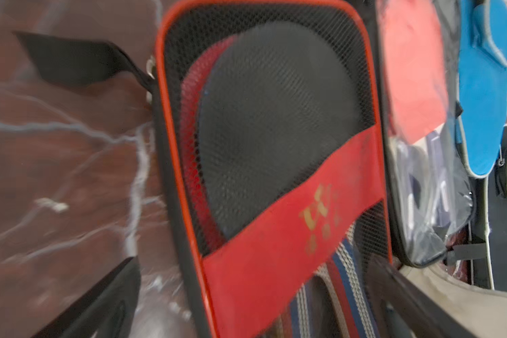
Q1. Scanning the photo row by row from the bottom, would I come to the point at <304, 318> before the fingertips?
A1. Yes.

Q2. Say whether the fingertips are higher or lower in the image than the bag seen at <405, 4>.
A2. Lower.

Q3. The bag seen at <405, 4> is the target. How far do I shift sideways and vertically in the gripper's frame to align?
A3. 15.3 centimetres right, 9.8 centimetres up.

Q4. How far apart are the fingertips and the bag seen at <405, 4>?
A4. 27.0 centimetres.

